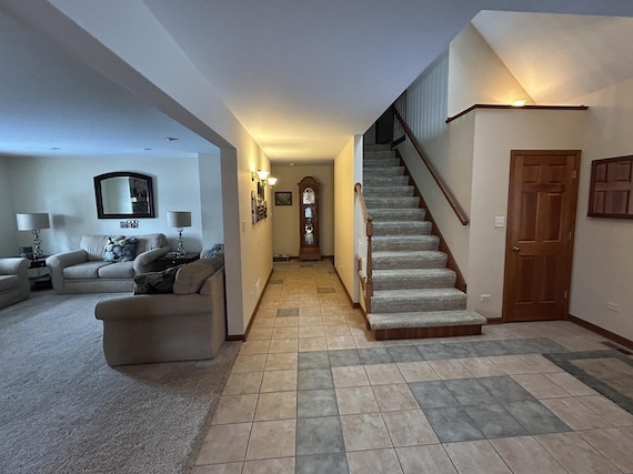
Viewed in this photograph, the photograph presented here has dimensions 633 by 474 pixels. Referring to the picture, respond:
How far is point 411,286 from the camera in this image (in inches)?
150

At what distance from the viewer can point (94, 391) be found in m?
2.55

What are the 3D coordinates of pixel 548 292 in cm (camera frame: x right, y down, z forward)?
(284, 68, 364)

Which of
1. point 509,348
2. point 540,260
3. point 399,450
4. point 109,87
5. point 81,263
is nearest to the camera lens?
point 399,450

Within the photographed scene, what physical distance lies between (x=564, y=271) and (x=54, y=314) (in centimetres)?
655

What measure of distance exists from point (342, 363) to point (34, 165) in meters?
6.52

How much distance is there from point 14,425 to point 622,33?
5699 mm

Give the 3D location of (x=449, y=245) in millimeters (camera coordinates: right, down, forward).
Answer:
(1775, 115, 3996)

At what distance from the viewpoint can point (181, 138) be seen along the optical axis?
4.14 m

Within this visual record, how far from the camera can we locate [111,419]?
2223 millimetres

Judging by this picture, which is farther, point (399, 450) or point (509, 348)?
point (509, 348)

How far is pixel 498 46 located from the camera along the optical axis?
12.7 feet

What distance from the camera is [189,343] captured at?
116 inches

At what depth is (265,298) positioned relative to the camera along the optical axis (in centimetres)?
471

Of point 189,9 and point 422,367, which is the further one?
point 422,367

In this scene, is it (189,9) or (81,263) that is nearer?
(189,9)

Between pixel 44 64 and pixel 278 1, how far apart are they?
1703 mm

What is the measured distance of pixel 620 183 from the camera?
297 centimetres

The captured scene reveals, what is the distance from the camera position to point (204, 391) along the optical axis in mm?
2498

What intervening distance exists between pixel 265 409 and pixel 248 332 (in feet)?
4.35

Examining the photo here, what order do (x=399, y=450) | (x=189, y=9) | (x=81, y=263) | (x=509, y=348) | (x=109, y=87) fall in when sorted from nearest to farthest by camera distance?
(x=189, y=9)
(x=399, y=450)
(x=109, y=87)
(x=509, y=348)
(x=81, y=263)

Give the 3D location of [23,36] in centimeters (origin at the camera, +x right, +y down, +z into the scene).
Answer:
(-153, -106, 164)

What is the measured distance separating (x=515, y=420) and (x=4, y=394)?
3.86 meters
